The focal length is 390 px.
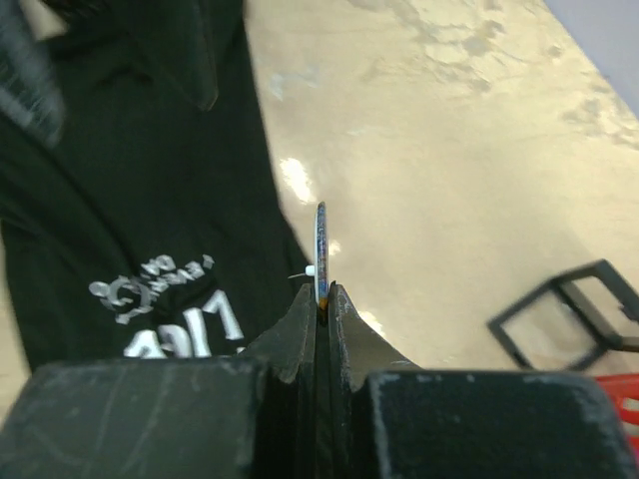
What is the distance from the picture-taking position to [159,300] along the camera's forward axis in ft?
1.12

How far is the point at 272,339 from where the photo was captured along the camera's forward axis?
90mm

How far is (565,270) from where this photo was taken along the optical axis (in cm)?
33.0

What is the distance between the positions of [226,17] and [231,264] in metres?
0.26

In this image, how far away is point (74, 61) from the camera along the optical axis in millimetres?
405

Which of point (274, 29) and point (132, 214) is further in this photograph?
point (274, 29)

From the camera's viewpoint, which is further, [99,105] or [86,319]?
[99,105]

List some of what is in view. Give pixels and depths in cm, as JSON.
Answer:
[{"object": "brooch", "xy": [321, 249], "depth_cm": 13.2}]

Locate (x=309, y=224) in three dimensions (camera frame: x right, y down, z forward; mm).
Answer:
(-17, -20, 359)

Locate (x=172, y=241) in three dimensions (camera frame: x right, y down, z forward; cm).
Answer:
(-14.3, -0.4, 36.2)

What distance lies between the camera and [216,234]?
35.5cm

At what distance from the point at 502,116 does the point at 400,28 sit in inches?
5.51

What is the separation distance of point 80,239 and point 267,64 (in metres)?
0.25

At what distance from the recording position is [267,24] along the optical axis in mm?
418

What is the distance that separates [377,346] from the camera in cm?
8.7

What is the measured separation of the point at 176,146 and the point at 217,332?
0.603ft

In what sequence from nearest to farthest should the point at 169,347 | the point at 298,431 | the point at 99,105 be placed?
the point at 298,431 → the point at 169,347 → the point at 99,105

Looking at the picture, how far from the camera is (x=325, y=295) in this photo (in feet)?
0.40
